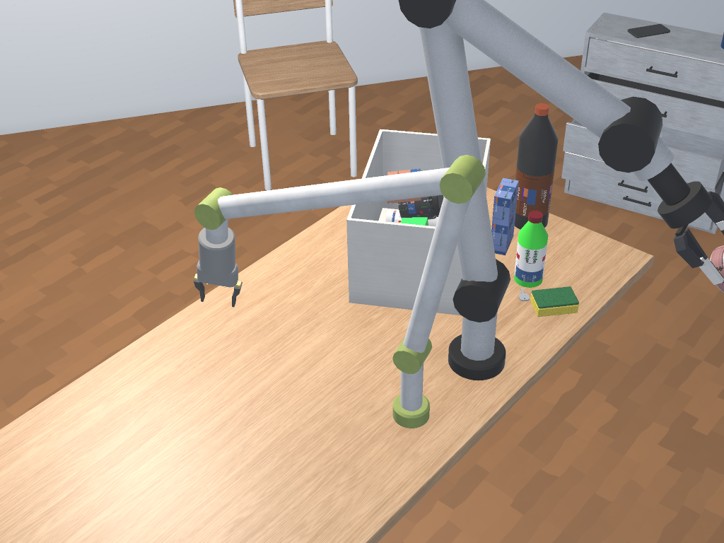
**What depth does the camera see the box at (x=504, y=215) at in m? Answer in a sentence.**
That's 2.16 m.

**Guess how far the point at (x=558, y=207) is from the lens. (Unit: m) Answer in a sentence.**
I'd estimate 3.97 m.

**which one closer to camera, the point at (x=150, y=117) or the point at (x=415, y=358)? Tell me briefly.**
Looks like the point at (x=415, y=358).

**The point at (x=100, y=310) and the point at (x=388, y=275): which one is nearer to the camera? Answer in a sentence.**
Pretty sure it's the point at (x=388, y=275).

